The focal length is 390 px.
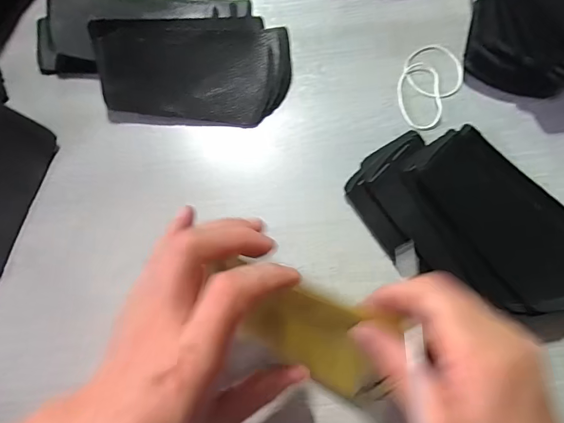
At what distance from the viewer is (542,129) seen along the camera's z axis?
13.10 inches

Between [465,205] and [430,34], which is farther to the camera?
[430,34]

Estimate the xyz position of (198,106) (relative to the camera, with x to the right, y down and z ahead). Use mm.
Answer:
(-69, -87, 320)

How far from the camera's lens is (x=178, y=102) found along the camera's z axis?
1.045ft

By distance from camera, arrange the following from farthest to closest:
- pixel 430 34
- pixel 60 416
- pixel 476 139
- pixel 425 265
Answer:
pixel 430 34, pixel 476 139, pixel 425 265, pixel 60 416

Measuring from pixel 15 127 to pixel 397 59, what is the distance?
12.59 inches

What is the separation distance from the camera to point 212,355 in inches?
6.86

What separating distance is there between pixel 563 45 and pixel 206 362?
13.32 inches

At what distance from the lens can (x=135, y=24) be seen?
12.29 inches

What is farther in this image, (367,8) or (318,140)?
(367,8)

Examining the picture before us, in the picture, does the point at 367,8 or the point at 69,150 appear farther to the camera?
the point at 367,8

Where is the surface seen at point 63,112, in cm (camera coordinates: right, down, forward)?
(-18.0, -8.2, 31.3)

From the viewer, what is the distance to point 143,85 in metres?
0.314

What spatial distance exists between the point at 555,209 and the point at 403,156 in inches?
4.69

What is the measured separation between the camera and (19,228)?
29.1 cm

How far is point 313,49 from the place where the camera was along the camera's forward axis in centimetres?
35.2

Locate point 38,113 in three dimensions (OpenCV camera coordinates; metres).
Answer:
(-0.199, -0.081, 0.310)

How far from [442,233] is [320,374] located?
5.23 inches

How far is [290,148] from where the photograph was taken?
322 millimetres

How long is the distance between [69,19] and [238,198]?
0.206 meters

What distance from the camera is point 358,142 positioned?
32.5 centimetres

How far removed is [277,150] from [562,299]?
0.225m

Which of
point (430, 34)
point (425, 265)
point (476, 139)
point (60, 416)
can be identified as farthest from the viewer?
point (430, 34)
